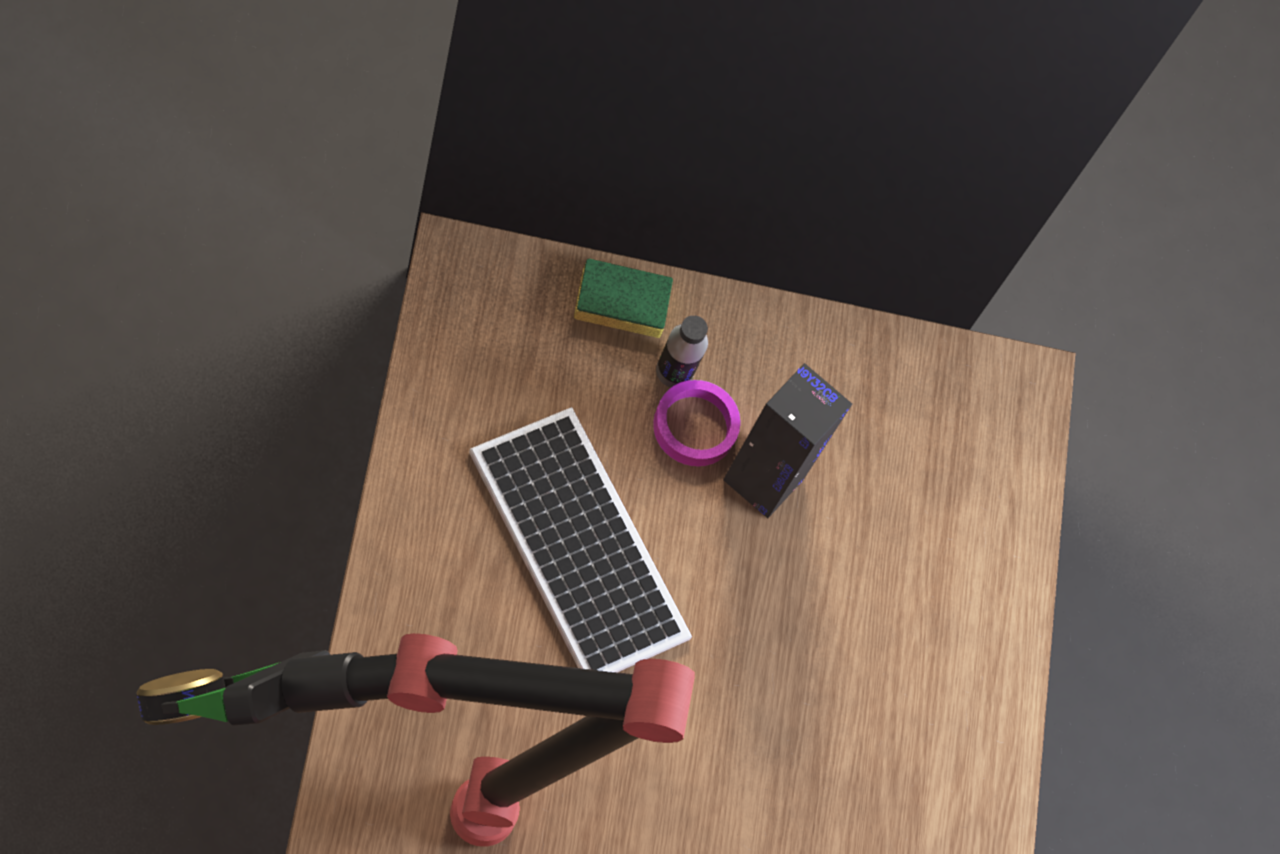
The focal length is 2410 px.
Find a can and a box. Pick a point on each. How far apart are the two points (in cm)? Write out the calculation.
Can: at (175, 692), depth ≈ 232.9 cm
Box: at (786, 440), depth ≈ 259.8 cm
Gap across the image ≈ 65.3 cm
Depth gap = 259.8 - 232.9 = 26.9 cm
Distance = √(gap across the image² + depth gap²) = √(65.3² + 26.9²) = 70.6 cm
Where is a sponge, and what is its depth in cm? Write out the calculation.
Position in the image: (623, 298)
Opposite edges: (579, 288), (667, 308)
Size in the image = √((667 - 579)² + (308 - 288)²) = 90 px
Actual size ≈ 10.6 cm
Distance from the camera = focal length × actual size / size in the image = 2410 × 10.6 / 90 = 283.8 cm
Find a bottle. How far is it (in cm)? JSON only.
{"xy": [683, 351], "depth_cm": 272.7}
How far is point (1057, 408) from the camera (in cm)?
288.8
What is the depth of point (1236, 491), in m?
3.777
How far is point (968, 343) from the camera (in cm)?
290.1
